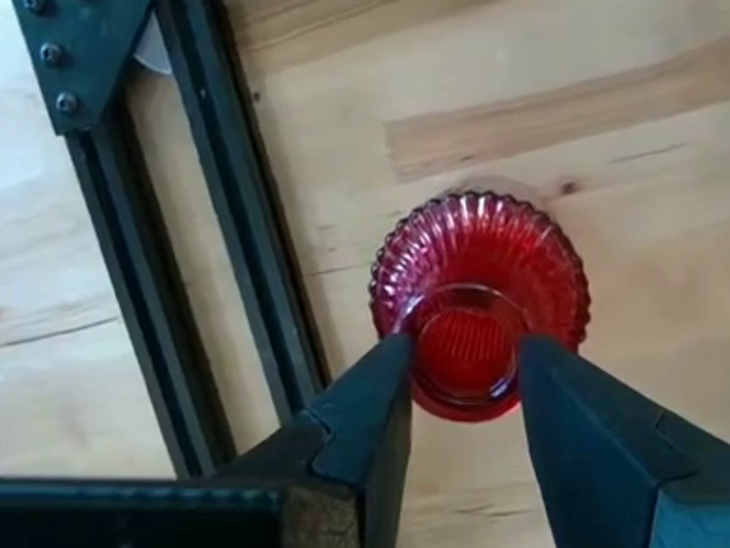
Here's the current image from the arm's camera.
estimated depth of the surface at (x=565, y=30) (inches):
8.5
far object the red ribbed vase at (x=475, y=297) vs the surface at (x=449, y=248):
surface at (x=449, y=248)
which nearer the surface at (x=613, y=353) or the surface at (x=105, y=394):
surface at (x=613, y=353)
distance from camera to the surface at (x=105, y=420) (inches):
11.7
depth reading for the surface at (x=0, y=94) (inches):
10.9
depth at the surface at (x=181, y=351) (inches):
10.6
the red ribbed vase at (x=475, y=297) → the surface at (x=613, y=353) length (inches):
5.5
